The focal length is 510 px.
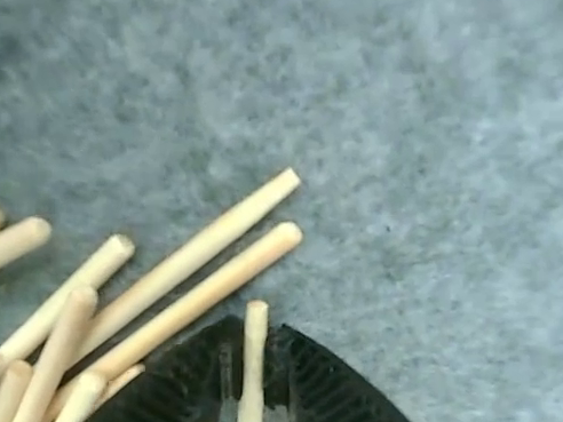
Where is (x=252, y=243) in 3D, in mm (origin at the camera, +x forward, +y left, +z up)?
(106, 6, -7)

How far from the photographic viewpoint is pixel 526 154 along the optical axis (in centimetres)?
9.9

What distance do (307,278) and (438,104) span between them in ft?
0.14

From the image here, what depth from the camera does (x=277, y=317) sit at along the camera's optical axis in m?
0.11

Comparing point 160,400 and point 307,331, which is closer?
point 160,400

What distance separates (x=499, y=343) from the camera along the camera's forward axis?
11.5cm

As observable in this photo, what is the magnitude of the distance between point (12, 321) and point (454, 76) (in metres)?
0.11

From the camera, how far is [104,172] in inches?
4.04

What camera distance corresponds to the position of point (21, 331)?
110mm

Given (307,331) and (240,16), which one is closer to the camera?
(240,16)

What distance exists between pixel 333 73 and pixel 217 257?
4.3 cm

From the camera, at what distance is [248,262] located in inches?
4.09

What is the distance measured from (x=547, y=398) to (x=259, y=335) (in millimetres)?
71

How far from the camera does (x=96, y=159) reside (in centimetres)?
10.2

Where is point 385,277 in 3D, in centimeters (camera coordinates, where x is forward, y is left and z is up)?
(11.0, -2.2, -1.4)

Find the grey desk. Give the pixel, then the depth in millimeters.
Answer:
(457, 132), 98 millimeters

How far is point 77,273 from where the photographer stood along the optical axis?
0.352 feet
